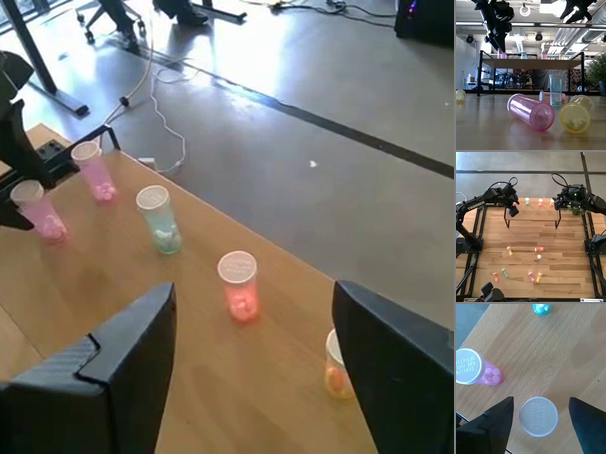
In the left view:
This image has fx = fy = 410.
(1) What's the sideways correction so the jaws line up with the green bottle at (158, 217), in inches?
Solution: left by 2.5 inches
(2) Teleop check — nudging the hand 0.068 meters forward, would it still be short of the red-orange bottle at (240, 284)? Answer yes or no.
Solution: yes
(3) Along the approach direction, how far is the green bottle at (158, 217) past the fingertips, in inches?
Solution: 8.6 inches
